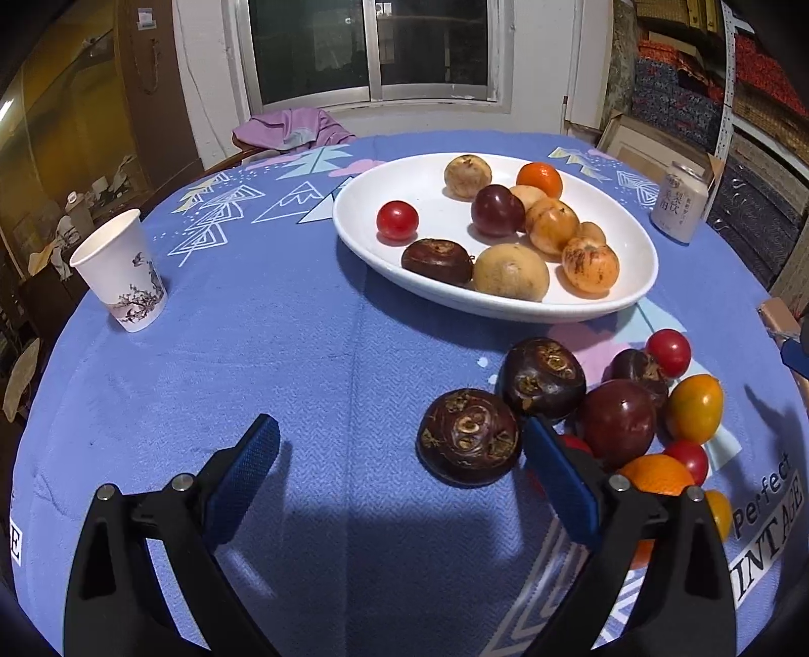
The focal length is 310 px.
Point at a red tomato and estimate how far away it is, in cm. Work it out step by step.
Location: (397, 220)
Edges: (376, 221), (418, 221)
Size in pixels = 418 - 376 = 42 px
Physical size ≈ 2.9 cm
Depth = focal length × physical size / size in pixels = 310 × 2.9 / 42 = 21.4 cm
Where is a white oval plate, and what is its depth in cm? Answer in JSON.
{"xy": [632, 298], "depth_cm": 13.2}
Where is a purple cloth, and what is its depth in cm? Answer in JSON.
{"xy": [294, 127], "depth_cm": 81.0}
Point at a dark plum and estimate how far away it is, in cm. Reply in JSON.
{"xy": [497, 210], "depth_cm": 19.7}
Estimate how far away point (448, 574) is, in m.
0.092
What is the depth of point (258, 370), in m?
0.161
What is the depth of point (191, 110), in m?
0.823
